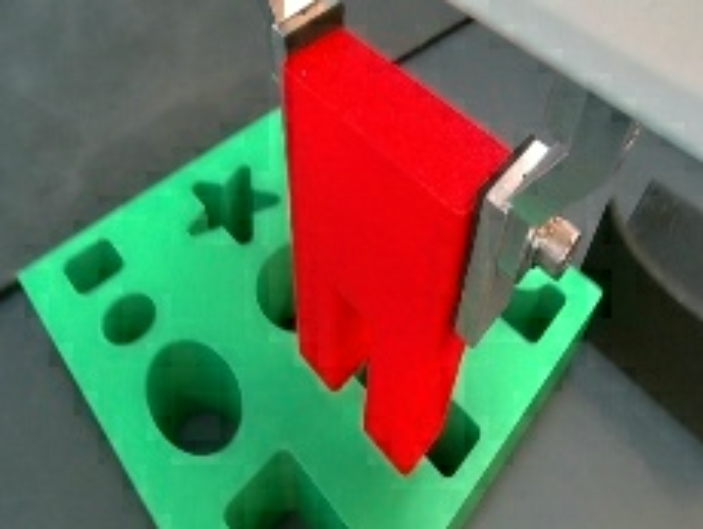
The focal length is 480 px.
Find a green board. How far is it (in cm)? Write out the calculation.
Location: (172, 313)
Edges: (59, 251), (462, 517)
Size in the image = sqrt((462 - 59)^2 + (517 - 251)^2) = 483 px
Physical size: about 24.2 cm
Distance = focal length * physical size / size in the image = 480 * 24.2 / 483 = 24.0 cm
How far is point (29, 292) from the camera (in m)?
0.25
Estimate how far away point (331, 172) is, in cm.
13.5
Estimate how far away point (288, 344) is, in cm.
24.3
